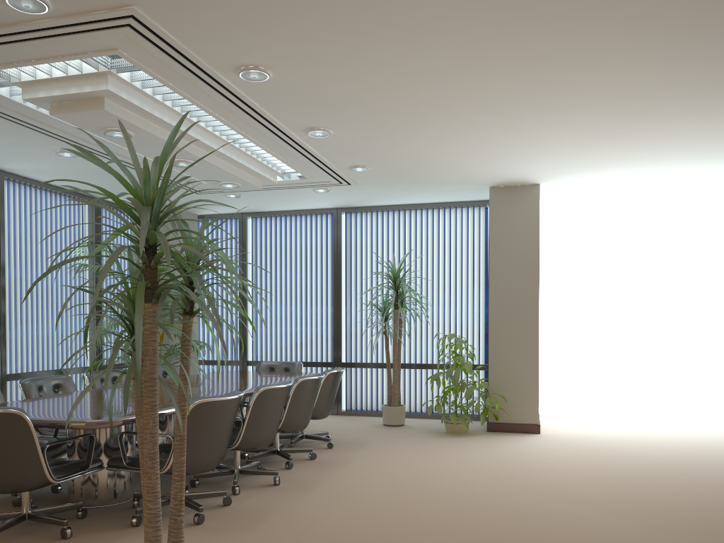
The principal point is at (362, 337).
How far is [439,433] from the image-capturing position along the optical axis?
7.68 meters

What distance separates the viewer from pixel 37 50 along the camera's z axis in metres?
3.87

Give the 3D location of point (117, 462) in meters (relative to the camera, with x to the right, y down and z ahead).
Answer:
(-1.68, 0.85, 4.26)

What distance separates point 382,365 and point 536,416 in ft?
7.81

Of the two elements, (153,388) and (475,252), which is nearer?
(153,388)

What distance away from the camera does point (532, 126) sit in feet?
17.6

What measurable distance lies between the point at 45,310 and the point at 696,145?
24.4 ft

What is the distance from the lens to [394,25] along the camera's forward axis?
3554 mm

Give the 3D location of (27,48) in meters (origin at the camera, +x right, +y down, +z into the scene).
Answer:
(-2.05, -1.77, 3.81)

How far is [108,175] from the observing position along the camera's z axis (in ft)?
23.4

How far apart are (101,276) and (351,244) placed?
296 inches

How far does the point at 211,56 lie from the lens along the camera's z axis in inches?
156

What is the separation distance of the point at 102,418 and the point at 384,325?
4.84 metres

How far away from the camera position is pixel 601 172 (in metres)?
6.98

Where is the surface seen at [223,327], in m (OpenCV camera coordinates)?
(-2.19, -0.16, 9.81)

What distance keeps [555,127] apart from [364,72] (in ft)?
6.68

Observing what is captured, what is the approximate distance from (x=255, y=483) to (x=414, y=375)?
13.6ft

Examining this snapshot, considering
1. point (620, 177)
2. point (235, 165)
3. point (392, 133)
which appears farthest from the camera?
point (620, 177)

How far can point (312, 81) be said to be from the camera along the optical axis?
14.3ft

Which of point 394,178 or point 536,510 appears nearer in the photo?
point 536,510

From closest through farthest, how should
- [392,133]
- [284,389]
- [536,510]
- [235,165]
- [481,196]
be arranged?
[536,510] → [284,389] → [392,133] → [235,165] → [481,196]

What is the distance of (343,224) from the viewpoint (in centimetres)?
922
